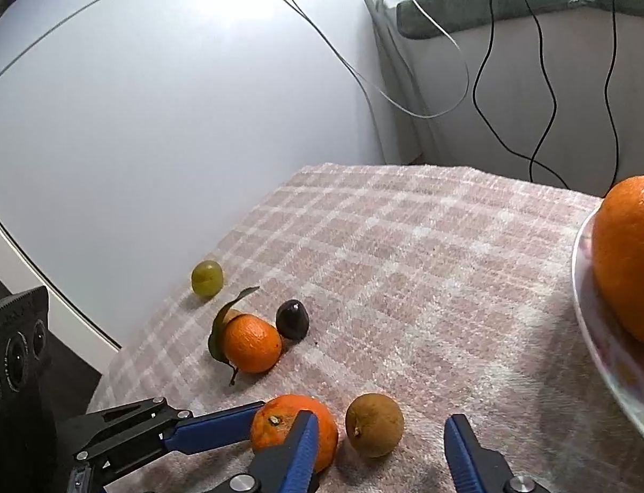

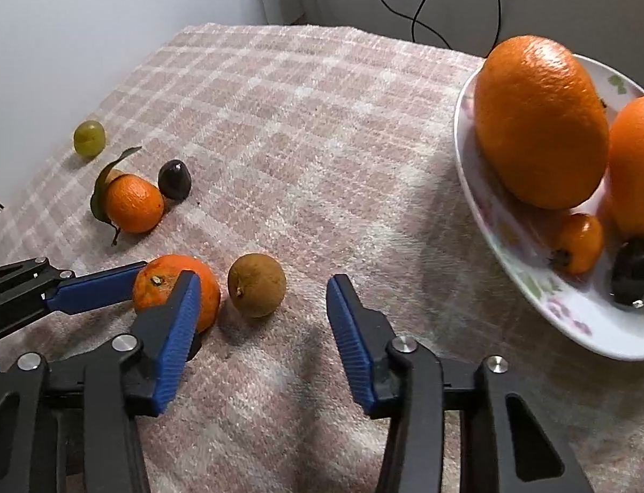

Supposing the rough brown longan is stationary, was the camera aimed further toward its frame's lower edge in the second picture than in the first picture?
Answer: yes
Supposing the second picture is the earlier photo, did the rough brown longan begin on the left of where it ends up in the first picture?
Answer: yes
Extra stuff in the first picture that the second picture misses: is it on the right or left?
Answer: left
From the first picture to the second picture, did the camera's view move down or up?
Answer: down
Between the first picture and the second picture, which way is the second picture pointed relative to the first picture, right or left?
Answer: right
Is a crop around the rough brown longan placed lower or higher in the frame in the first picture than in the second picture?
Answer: lower
